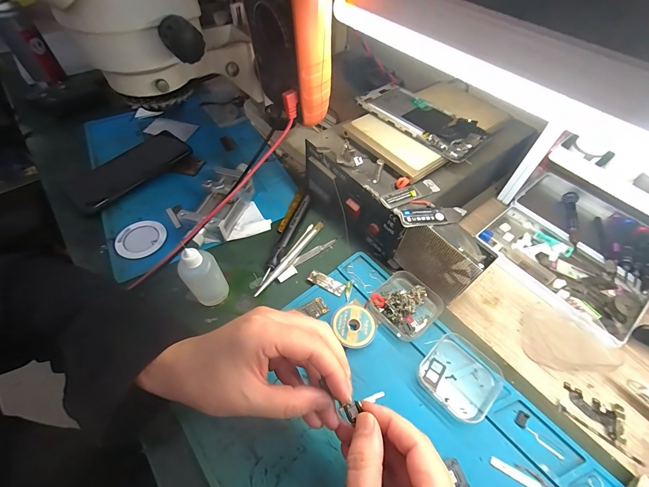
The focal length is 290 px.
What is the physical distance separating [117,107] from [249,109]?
0.227 meters

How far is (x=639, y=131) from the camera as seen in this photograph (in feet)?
0.978

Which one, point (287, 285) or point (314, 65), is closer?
point (314, 65)

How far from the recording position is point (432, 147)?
31.7 centimetres

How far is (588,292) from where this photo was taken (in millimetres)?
337

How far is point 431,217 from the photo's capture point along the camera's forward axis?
0.281m

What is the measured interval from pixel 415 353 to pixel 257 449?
0.166 metres

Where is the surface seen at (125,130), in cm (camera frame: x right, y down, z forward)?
(-34.3, -19.6, 50.5)

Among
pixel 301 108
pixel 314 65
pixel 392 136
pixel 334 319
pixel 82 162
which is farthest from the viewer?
pixel 82 162

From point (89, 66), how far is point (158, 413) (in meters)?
0.693

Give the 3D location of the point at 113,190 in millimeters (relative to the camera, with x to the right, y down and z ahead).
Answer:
(-299, -76, 416)

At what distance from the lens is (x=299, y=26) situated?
0.695 ft

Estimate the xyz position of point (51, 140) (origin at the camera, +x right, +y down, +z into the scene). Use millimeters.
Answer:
(-445, -168, 478)

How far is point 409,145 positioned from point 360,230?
0.359 feet

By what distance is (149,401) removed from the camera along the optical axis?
0.253m

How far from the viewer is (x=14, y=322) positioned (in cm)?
24.7

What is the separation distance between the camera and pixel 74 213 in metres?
0.387

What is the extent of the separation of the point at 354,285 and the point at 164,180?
12.48 inches

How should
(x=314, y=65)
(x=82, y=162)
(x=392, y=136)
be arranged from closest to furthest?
1. (x=314, y=65)
2. (x=392, y=136)
3. (x=82, y=162)

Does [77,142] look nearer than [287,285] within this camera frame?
No

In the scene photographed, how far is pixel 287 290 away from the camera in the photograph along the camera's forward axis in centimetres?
33.9

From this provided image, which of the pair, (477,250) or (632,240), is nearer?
(477,250)

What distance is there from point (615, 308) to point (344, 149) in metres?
0.352
